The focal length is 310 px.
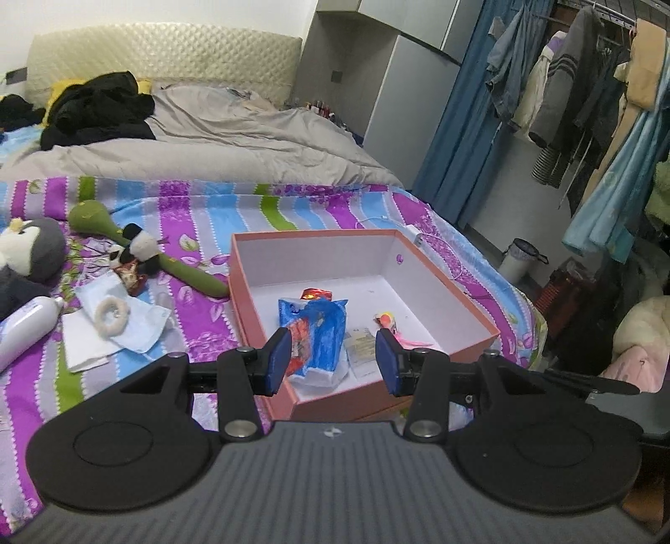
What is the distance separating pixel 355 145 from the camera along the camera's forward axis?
52.87 inches

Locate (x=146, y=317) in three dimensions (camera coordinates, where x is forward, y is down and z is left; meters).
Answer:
(0.427, 0.084, 0.296)

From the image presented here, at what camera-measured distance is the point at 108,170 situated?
60.3 centimetres

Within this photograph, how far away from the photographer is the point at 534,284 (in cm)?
201.3

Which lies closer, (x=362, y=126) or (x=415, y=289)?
(x=415, y=289)

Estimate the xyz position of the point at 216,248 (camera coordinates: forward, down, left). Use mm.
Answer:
(627, -33, 248)

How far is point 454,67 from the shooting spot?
1.974m

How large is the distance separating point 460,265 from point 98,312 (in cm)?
83.0

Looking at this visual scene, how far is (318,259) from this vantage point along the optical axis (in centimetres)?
59.7

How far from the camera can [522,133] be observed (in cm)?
143.9

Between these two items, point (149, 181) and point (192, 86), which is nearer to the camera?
point (149, 181)

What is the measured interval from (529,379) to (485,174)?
8.018 ft

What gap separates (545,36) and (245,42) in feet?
6.209

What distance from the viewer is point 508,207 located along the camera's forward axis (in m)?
2.158

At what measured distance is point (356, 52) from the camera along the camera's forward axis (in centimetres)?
192.7

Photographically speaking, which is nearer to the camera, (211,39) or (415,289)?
(415,289)

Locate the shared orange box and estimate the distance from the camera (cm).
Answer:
(452, 293), 51.6 cm

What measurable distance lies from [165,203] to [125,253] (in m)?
0.224
